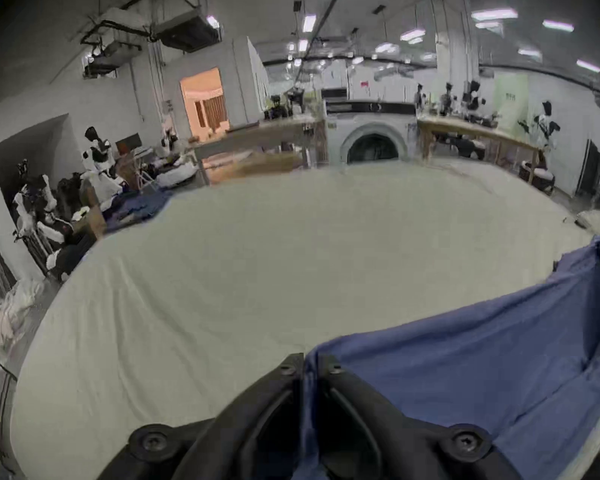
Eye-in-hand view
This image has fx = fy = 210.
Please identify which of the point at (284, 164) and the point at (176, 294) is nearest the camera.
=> the point at (176, 294)
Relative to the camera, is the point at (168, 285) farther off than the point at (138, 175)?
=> no
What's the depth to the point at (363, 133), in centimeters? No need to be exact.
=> approx. 114 centimeters
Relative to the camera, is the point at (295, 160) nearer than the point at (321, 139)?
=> no
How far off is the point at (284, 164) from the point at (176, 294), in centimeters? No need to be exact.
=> approx. 132 centimeters
